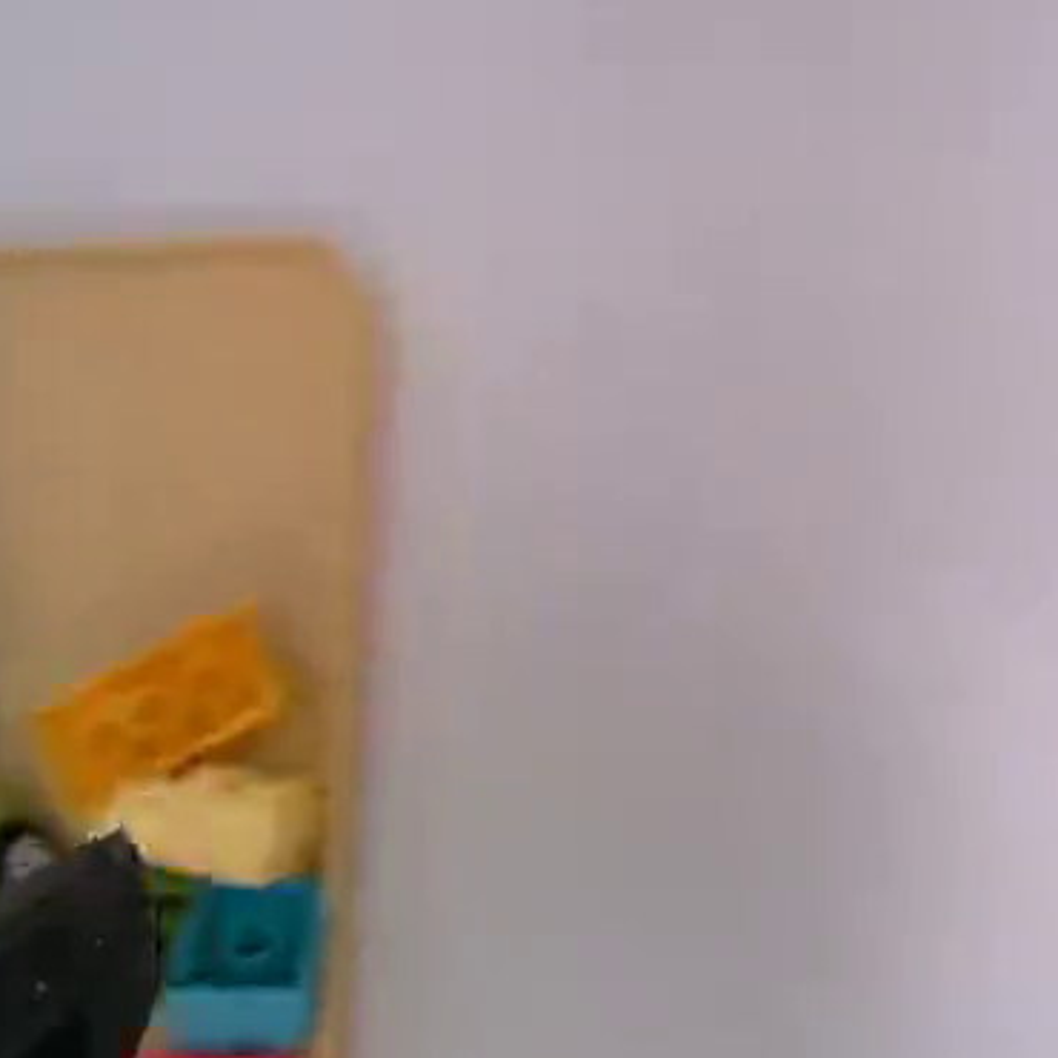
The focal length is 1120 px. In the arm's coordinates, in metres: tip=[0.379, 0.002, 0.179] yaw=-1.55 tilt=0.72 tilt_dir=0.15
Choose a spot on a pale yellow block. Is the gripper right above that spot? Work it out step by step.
Pale yellow block: at (218, 822)
Where the gripper would land: (793, 819)
Error right in the picture ≈ -0.142 m
Error up in the picture ≈ 0.000 m
Picture right, in the arm's axes = (cos(yaw), sin(yaw)) = (cos(-1.55), sin(-1.55)) = (0.021, -1.000)
Picture up, in the arm's axes = (-sin(yaw), cos(yaw)) = (1.000, 0.021)
Move = error right * picture right + error up * picture up = -0.142 * (0.021, -1.000) + 0.000 * (1.000, 0.021) = (-0.003, 0.142) m
New position = tip + move = (0.379, 0.002) + (-0.003, 0.142) = (0.376, 0.144) m
Distance to move = sqrt((-0.003)^2 + 0.142^2) = 0.142 m
Lined up (within 0.02 m)? 0.142 >= 0.02, so no
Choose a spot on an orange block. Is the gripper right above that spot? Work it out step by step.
Orange block: at (158, 707)
Where the gripper would land: (793, 819)
Error right in the picture ≈ -0.166 m
Error up in the picture ≈ 0.029 m
Picture right, in the arm's axes = (cos(yaw), sin(yaw)) = (cos(-1.55), sin(-1.55)) = (0.021, -1.000)
Picture up, in the arm's axes = (-sin(yaw), cos(yaw)) = (1.000, 0.021)
Move = error right * picture right + error up * picture up = -0.166 * (0.021, -1.000) + 0.029 * (1.000, 0.021) = (0.026, 0.167) m
New position = tip + move = (0.379, 0.002) + (0.026, 0.167) = (0.405, 0.169) m
Distance to move = sqrt(0.026^2 + 0.167^2) = 0.169 m
Lined up (within 0.02 m)? 0.169 >= 0.02, so no
